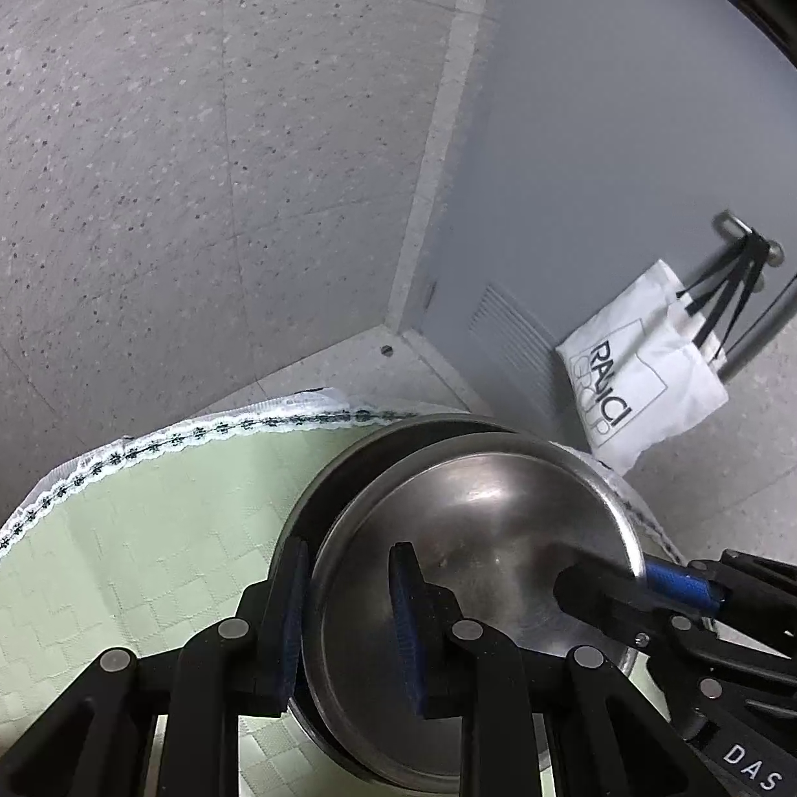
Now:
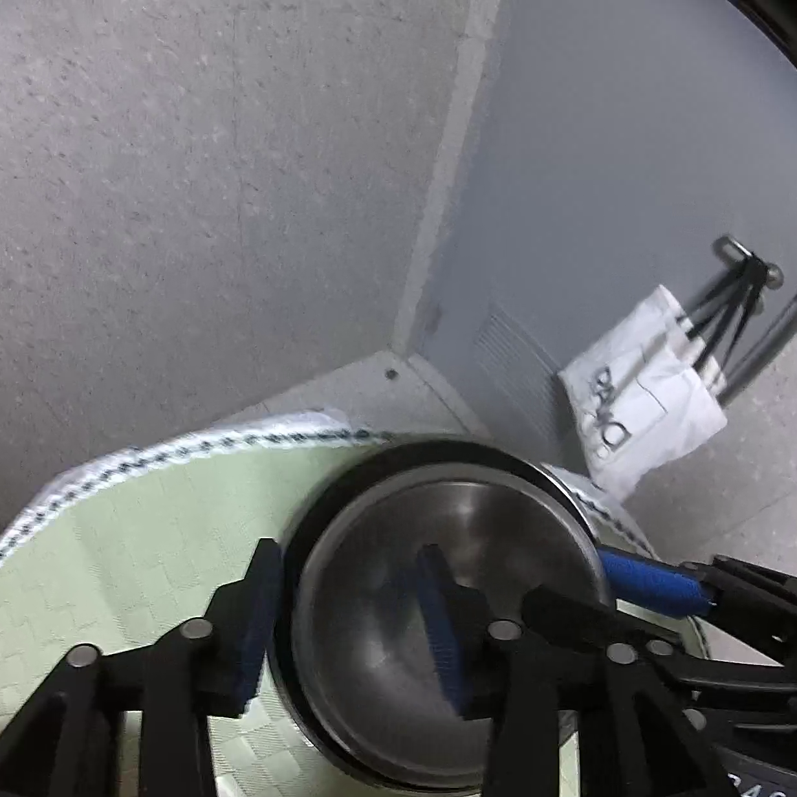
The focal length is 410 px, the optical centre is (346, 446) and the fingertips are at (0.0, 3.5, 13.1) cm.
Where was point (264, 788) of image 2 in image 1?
[274, 786]
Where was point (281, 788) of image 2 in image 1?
[292, 786]
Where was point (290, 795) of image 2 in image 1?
[300, 793]
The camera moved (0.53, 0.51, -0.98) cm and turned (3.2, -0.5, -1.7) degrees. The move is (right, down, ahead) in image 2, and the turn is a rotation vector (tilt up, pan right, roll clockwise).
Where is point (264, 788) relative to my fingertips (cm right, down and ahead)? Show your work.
In image 1: (274, 786)
Lens distortion: too large to triangulate
Depth ≈ 18.6 cm
Right of the camera ≈ -5.1 cm
Down from the camera ≈ 21.4 cm
From the fingertips = (right, down, depth) − fingertips = (-5.1, 21.4, 18.6) − (0.0, 3.5, 13.1) = (-5.1, 17.9, 5.5) cm
Would the fingertips close on that exact spot? no
